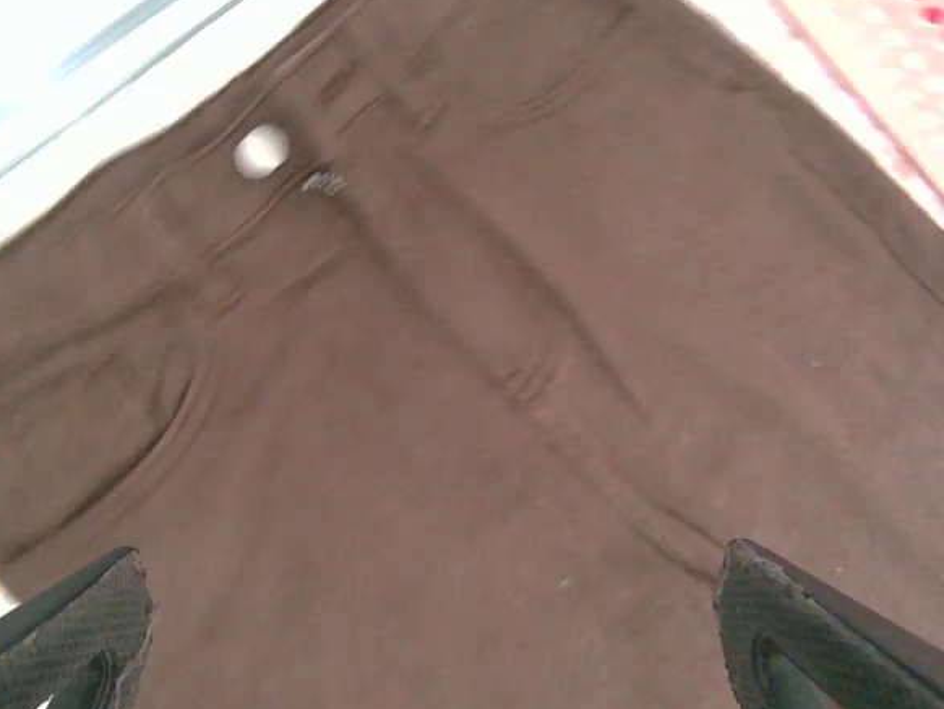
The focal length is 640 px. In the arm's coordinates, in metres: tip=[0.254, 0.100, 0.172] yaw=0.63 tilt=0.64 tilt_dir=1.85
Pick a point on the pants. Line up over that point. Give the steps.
Pants: at (458, 370)
Going straight down, the gripper lands at: (331, 496)
Error right in the picture ≈ 0.054 m
Error up in the picture ≈ 0.051 m
Picture right, in the arm's axes = (cos(yaw), sin(yaw)) = (cos(0.63), sin(0.63)) = (0.808, 0.589)
Picture up, in the arm's axes = (-sin(yaw), cos(yaw)) = (-0.589, 0.808)
Move = error right * picture right + error up * picture up = 0.054 * (0.808, 0.589) + 0.051 * (-0.589, 0.808) = (0.014, 0.073) m
New position = tip + move = (0.254, 0.100) + (0.014, 0.073) = (0.268, 0.173) m
Distance to move = sqrt(0.014^2 + 0.073^2) = 0.074 m
Lined up to begin with (within 0.02 m)? 0.074 >= 0.02, so no
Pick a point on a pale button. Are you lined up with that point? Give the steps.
Pale button: at (261, 153)
Going straight down, the gripper lands at: (331, 496)
Error right in the picture ≈ -0.031 m
Error up in the picture ≈ 0.141 m
Picture right, in the arm's axes = (cos(yaw), sin(yaw)) = (cos(0.63), sin(0.63)) = (0.808, 0.589)
Picture up, in the arm's axes = (-sin(yaw), cos(yaw)) = (-0.589, 0.808)
Move = error right * picture right + error up * picture up = -0.031 * (0.808, 0.589) + 0.141 * (-0.589, 0.808) = (-0.108, 0.096) m
New position = tip + move = (0.254, 0.100) + (-0.108, 0.096) = (0.146, 0.196) m
Distance to move = sqrt((-0.108)^2 + 0.096^2) = 0.144 m
Lined up (within 0.02 m)? 0.144 >= 0.02, so no
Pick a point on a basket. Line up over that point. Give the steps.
Basket: at (879, 31)
Going straight down, the gripper lands at: (331, 496)
Error right in the picture ≈ 0.295 m
Error up in the picture ≈ 0.242 m
Picture right, in the arm's axes = (cos(yaw), sin(yaw)) = (cos(0.63), sin(0.63)) = (0.808, 0.589)
Picture up, in the arm's axes = (-sin(yaw), cos(yaw)) = (-0.589, 0.808)
Move = error right * picture right + error up * picture up = 0.295 * (0.808, 0.589) + 0.242 * (-0.589, 0.808) = (0.096, 0.369) m
New position = tip + move = (0.254, 0.100) + (0.096, 0.369) = (0.350, 0.469) m
Distance to move = sqrt(0.096^2 + 0.369^2) = 0.381 m
Lined up to begin with (within 0.02 m)? 0.381 >= 0.02, so no
